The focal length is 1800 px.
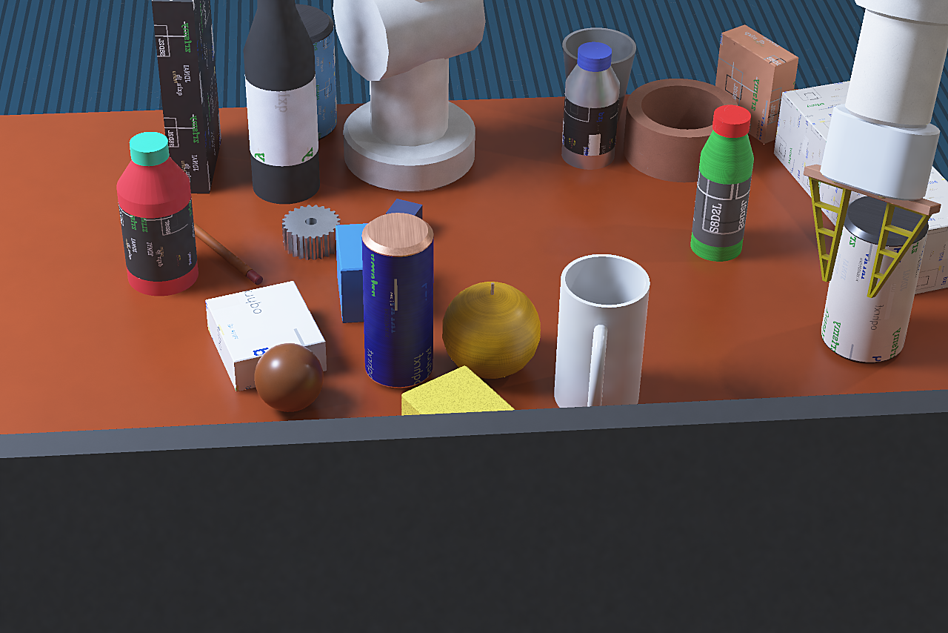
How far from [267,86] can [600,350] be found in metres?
0.410

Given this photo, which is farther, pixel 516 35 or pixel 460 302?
pixel 516 35

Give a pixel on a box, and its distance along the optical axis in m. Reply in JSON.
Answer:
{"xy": [261, 328], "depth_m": 1.402}

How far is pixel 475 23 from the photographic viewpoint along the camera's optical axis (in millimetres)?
1549

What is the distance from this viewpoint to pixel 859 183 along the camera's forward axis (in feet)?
3.752

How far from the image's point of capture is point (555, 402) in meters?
1.386

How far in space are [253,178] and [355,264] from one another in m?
0.210

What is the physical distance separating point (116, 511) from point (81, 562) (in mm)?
47

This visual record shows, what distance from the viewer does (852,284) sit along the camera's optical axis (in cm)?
138.8

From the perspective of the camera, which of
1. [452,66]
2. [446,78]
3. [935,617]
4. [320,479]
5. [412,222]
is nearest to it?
[320,479]

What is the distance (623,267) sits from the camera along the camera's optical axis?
4.427 feet

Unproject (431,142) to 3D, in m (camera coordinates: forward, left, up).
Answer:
(1.608, 0.038, 0.155)

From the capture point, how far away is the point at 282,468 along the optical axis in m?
1.031

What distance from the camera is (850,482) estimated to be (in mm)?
1080

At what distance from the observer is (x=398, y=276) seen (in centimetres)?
132.4

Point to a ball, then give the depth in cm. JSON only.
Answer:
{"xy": [289, 377], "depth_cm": 133.8}

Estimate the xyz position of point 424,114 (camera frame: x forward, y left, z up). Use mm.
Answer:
(1587, 44, 178)

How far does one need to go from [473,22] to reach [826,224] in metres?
0.355

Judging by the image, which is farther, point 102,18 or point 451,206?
point 102,18
